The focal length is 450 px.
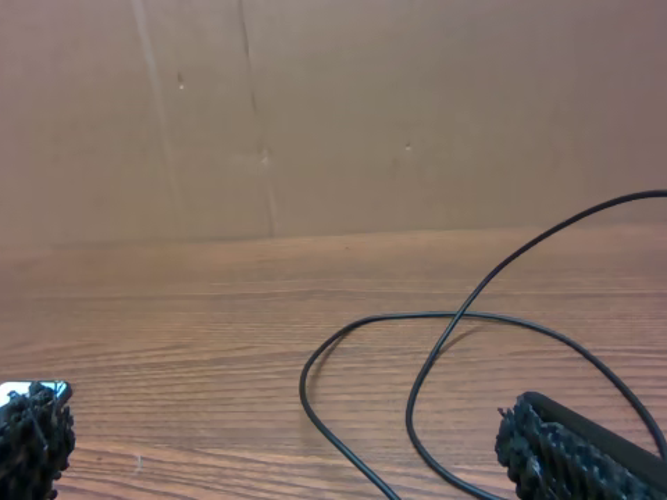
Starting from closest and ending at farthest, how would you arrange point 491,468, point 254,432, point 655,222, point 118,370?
point 491,468
point 254,432
point 118,370
point 655,222

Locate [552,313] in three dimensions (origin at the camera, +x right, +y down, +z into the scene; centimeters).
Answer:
(20.0, 5.8, 43.1)

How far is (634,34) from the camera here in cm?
51.6

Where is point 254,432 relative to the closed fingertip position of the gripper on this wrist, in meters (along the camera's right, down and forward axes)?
(-0.050, 0.100, 0.234)

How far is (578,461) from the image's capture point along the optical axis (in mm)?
78

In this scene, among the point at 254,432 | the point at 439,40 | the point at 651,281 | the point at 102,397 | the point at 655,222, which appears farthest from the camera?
the point at 655,222

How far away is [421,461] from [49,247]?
27.07 inches

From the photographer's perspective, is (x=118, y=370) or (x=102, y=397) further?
(x=118, y=370)

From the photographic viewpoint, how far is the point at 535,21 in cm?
52.0

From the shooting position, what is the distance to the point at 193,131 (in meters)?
0.608

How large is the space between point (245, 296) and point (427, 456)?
279 millimetres

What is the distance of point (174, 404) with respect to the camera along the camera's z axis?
0.360m

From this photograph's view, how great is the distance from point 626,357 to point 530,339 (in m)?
0.068

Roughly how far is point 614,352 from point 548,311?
2.64 inches

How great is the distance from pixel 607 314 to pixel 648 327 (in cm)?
3.0

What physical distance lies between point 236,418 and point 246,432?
0.018 meters

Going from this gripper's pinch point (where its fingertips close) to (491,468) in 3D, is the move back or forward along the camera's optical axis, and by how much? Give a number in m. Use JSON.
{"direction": "forward", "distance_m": 0.195}

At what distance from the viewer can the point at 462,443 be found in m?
0.308

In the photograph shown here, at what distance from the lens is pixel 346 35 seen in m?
0.543

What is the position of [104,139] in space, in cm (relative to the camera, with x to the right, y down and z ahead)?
(-33.2, -16.1, 62.6)

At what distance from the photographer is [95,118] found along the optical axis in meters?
0.615

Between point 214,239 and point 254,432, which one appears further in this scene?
point 214,239

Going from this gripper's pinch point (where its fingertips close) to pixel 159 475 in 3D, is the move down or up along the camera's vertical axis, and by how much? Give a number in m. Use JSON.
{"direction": "down", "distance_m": 0.121}

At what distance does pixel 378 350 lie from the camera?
0.403 m

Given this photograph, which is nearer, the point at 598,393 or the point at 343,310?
the point at 598,393

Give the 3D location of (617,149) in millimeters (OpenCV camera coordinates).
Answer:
(338, -121, 566)

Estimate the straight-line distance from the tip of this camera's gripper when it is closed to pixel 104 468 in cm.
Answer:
29.0
